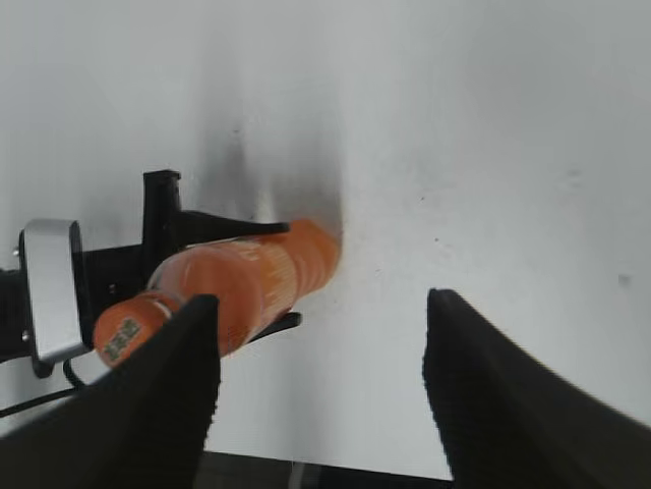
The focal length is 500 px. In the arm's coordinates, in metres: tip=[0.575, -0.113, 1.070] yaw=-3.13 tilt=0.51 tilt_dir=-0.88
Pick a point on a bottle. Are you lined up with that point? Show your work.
Bottle: pixel (260, 274)
Going straight down, the gripper lands at: (439, 245)
Gap right in the image ≈ -0.079 m
Gap up in the image ≈ -0.006 m
Image right, in the arm's axes = (cos(yaw), sin(yaw)) = (cos(-3.13), sin(-3.13)) = (-1.000, -0.012)
Image up, in the arm's axes = (-sin(yaw), cos(yaw)) = (0.012, -1.000)
Move = gap right × image right + gap up × image up = -0.079 × (-1.000, -0.012) + (-0.006) × (0.012, -1.000) = (0.079, 0.007) m
Goal = tip + move = (0.575, -0.113) + (0.079, 0.007) = (0.654, -0.106) m
Length of the move = √(0.079² + 0.007²) = 0.079 m
Lined up (within 0.02 m)? 0.079 ≥ 0.02, so no
